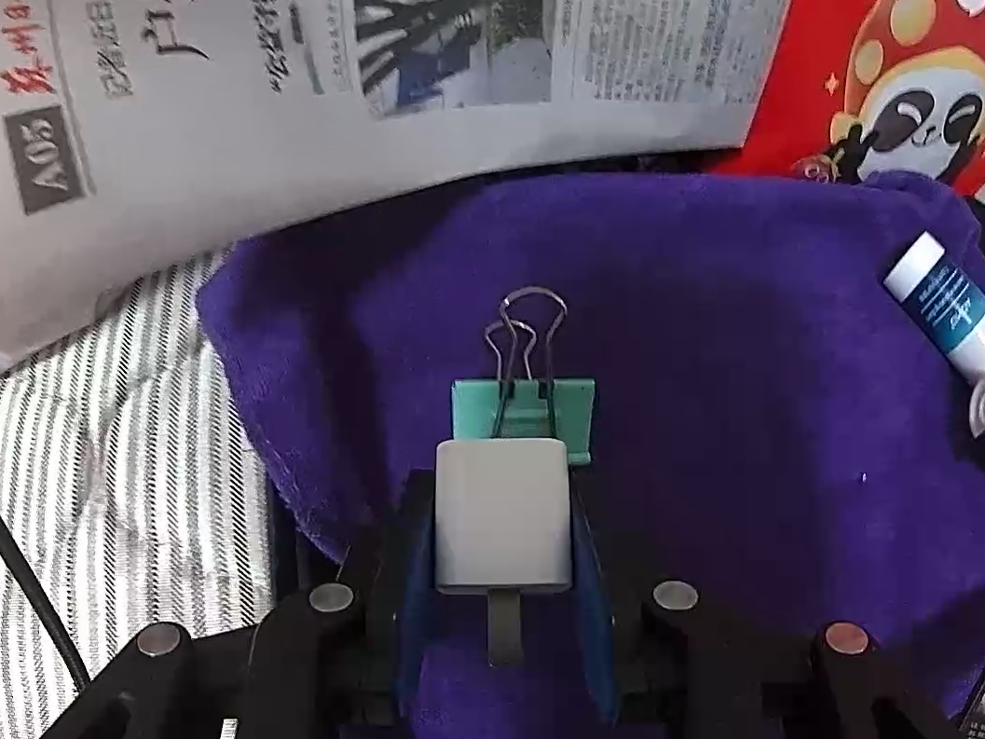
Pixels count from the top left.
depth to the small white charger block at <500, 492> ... 4.0 in.
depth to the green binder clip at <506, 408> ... 6.4 in.
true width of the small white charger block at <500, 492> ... 1.0 in.
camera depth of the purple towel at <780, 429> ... 7.3 in.
